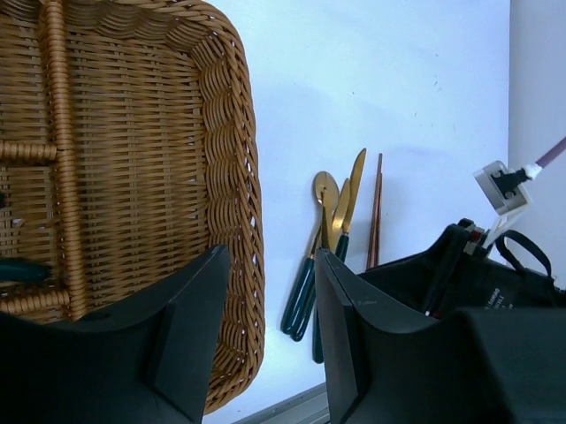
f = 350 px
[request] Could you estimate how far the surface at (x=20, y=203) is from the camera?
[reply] ~22.2 centimetres
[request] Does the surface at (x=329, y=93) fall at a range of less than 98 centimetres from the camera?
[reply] yes
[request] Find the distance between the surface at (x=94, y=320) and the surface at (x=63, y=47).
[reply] ~18.5 centimetres
